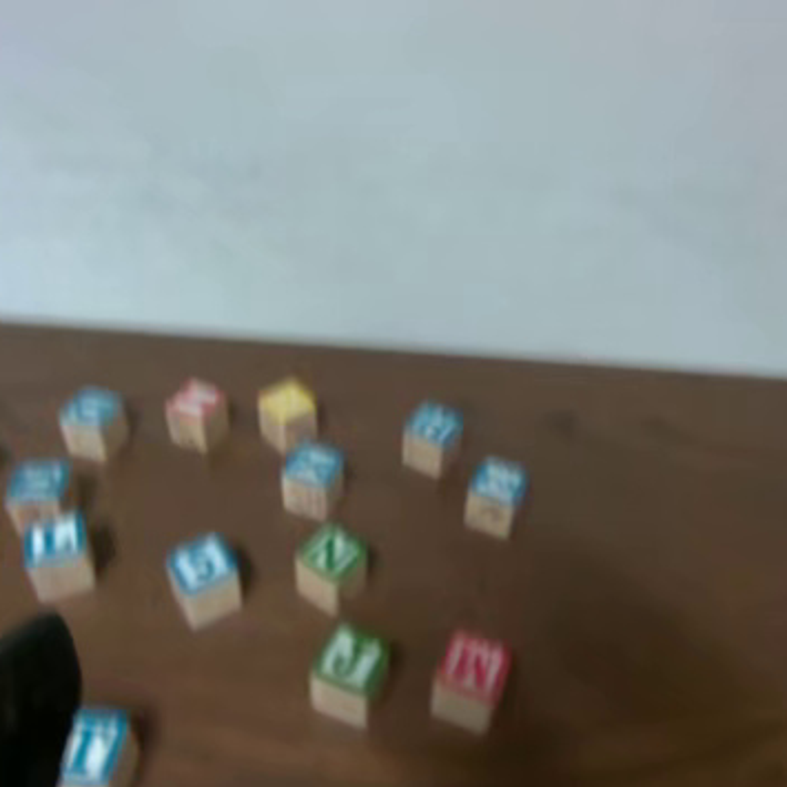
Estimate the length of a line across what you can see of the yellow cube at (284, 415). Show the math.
Physical size ≈ 3.8 cm
Edges: (260, 415), (315, 415)
Size in pixels = 315 - 260 = 55 px
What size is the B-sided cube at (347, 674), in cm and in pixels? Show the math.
Physical size ≈ 4.4 cm
Edges: (332, 717), (364, 632)
Size in pixels = √((364 - 332)² + (717 - 632)²) = 91 px
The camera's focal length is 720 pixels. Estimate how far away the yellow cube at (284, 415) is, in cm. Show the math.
Distance from the camera = focal length × physical size / size in pixels = 720 × 3.8 / 55 = 49.7 cm
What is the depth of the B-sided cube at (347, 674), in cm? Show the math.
Distance from the camera = focal length × physical size / size in pixels = 720 × 4.4 / 91 = 34.8 cm
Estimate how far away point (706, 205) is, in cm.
52.7
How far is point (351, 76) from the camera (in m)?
0.482
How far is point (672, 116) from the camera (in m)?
0.491
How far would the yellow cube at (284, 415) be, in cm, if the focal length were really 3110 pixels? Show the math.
Distance from the camera = focal length × physical size / size in pixels = 3110 × 3.8 / 55 = 214.9 cm
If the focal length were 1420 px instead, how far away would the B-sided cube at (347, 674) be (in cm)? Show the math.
Distance from the camera = focal length × physical size / size in pixels = 1420 × 4.4 / 91 = 68.7 cm
